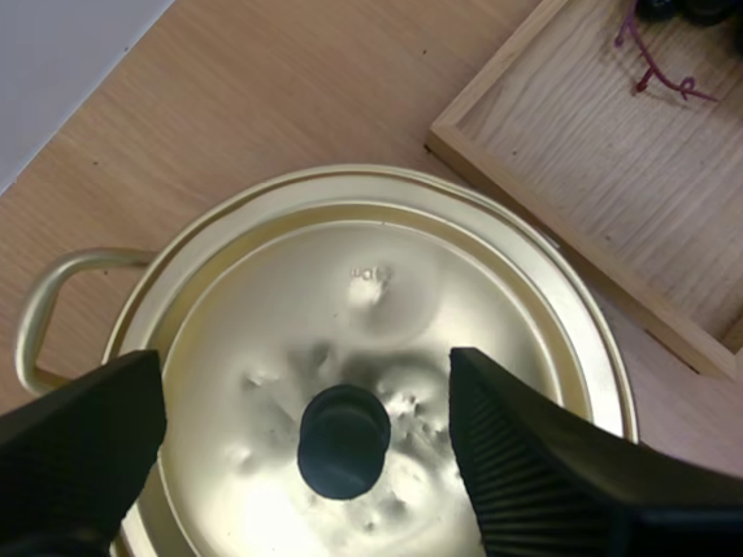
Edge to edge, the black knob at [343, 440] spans 1in.
